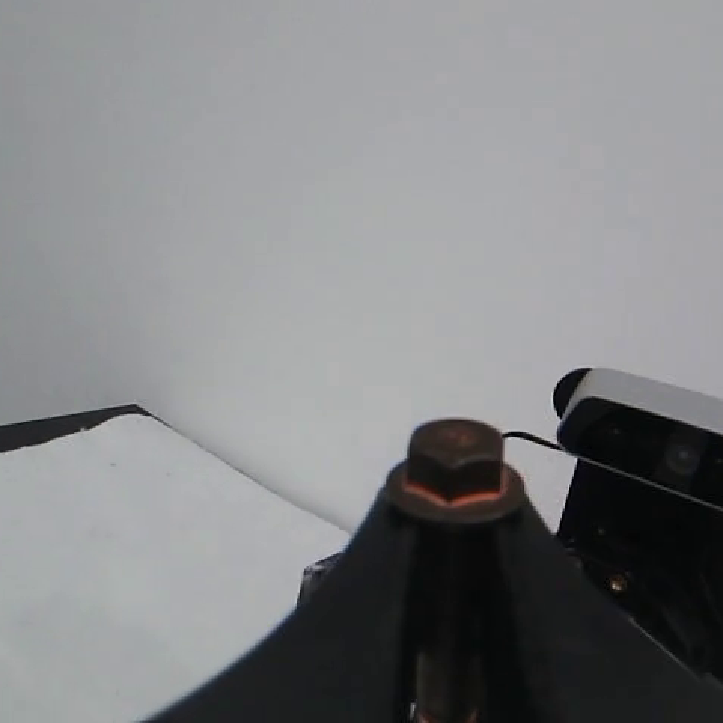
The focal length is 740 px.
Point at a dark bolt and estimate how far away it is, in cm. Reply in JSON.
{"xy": [454, 463], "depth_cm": 10.4}
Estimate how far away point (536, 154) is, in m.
0.590
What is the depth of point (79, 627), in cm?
47.8
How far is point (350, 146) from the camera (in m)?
0.650
